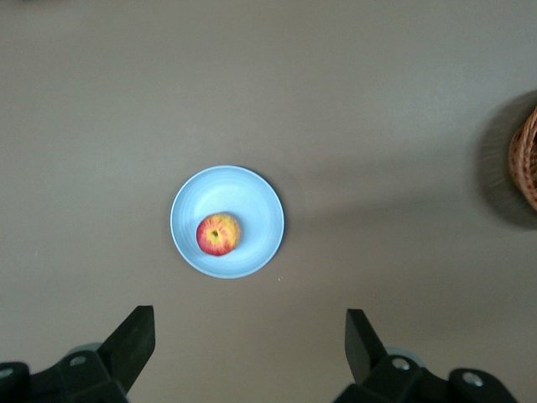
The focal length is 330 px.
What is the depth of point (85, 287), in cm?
60.7
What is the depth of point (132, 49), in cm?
55.4
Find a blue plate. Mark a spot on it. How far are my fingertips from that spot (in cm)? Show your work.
Where the fingertips would meet: pixel (250, 328), depth: about 16.4 cm
Blue plate: pixel (230, 189), depth: about 58.0 cm
Forward = object depth - fingertip depth = 58.0 - 16.4 = 41.6 cm
Right of the fingertips: about -6.2 cm
Down from the fingertips: about -9.0 cm
Straight-line distance = sqrt(forward^2 + right^2 + down^2) = sqrt(41.6^2 + (-6.2)^2 + (-9.0)^2) = 43.0 cm
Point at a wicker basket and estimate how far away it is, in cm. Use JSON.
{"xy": [523, 150], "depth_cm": 51.6}
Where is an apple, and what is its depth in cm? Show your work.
Pixel: (219, 230)
Edge pixels: (196, 234), (240, 234)
Size in the image = 240 - 196 = 44 px
Actual size: about 7.2 cm
Distance = focal length * actual size / size in the image = 330 * 7.2 / 44 = 54.0 cm
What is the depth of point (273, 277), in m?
0.607
